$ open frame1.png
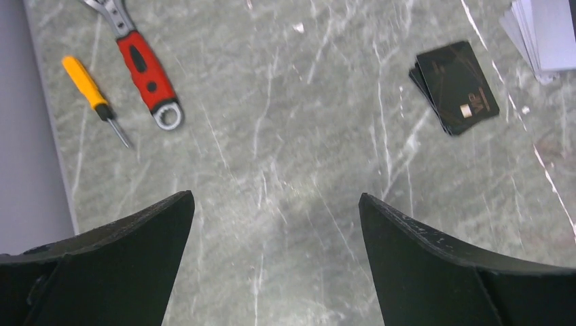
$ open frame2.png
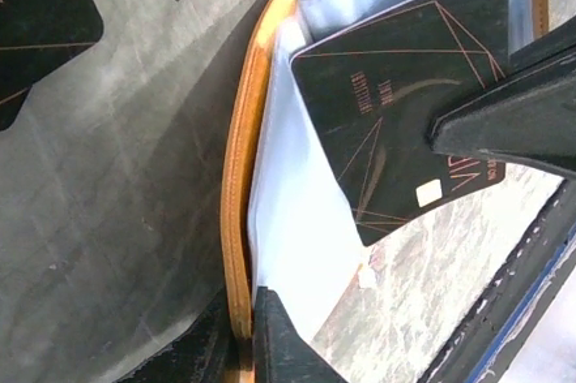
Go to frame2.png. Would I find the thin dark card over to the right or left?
right
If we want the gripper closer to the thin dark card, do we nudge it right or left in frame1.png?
right
